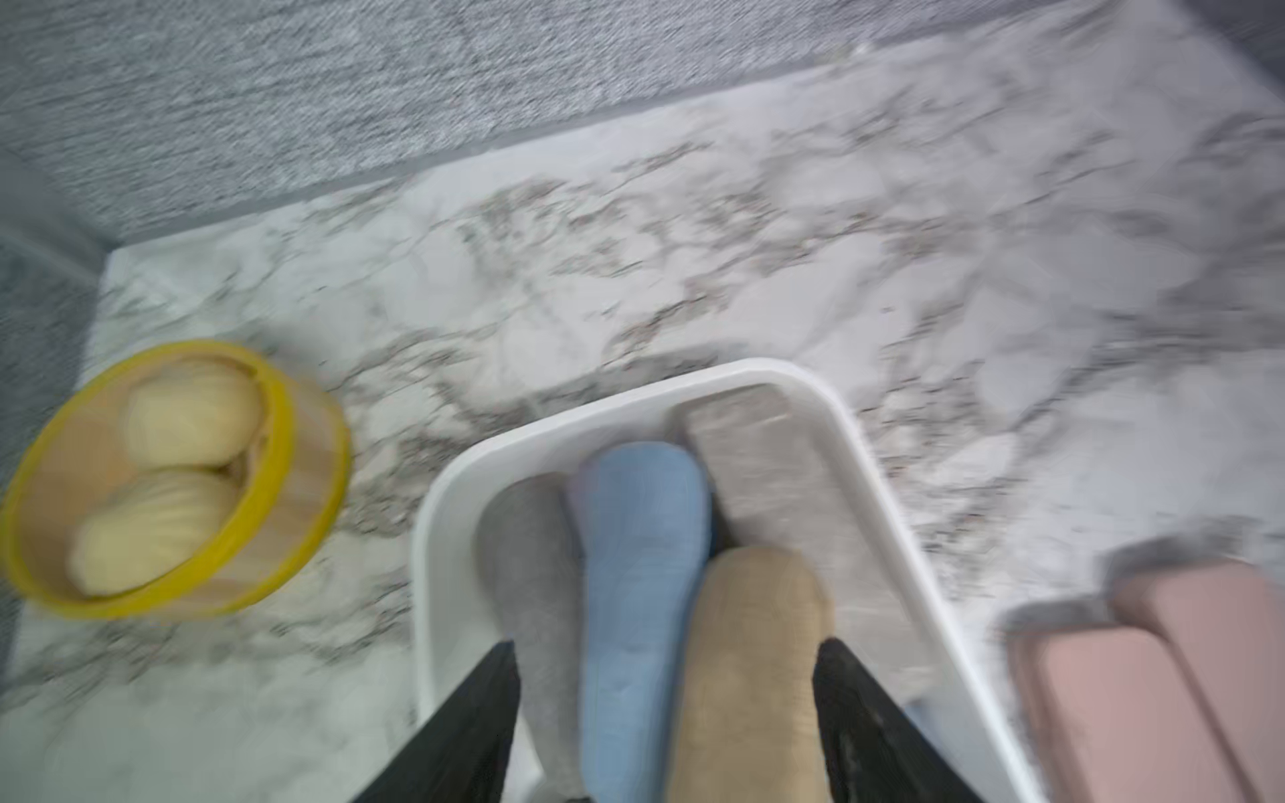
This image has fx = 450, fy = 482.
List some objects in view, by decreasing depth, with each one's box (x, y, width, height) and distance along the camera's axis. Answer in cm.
1. white steamed bun: [122, 359, 141, 110]; 27.8 cm
2. gray rolled sock: [475, 474, 113, 324]; 25.4 cm
3. white steamed bun: [68, 468, 171, 128]; 24.8 cm
4. white plastic bin: [411, 359, 631, 444]; 24.0 cm
5. blue rolled sock: [569, 442, 142, 361]; 22.1 cm
6. pink block: [1009, 628, 235, 175]; 22.0 cm
7. tan rolled sock: [667, 547, 166, 256]; 17.9 cm

